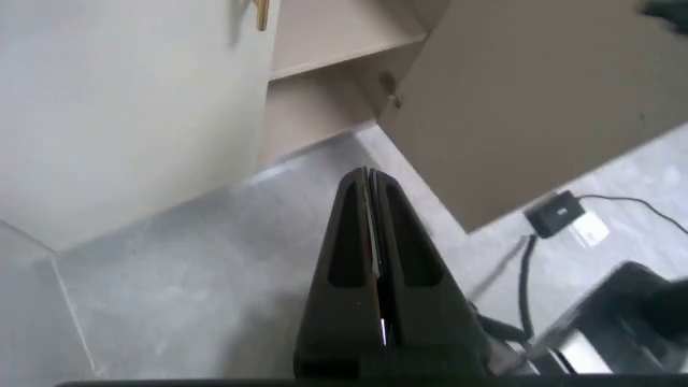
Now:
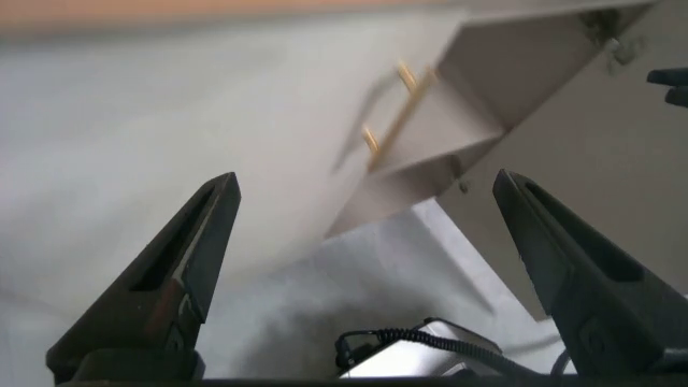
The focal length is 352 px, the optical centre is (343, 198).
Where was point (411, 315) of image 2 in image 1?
hidden
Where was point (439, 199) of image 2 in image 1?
[380, 122]
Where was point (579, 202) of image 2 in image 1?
[494, 94]
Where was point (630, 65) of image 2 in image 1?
out of view
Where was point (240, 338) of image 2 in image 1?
[187, 259]
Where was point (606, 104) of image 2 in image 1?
out of view
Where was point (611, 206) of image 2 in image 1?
[519, 93]
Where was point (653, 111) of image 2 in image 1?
out of view
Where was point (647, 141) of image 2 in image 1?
[541, 18]
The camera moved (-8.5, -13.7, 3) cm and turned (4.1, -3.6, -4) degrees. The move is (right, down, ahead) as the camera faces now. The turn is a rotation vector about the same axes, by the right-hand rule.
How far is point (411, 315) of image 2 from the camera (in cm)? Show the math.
In image 1: hidden, so can't triangulate
Depth by eye ~ 90.2 cm
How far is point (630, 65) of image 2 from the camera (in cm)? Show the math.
In image 1: out of view, so can't triangulate
Depth by eye ~ 49.3 cm
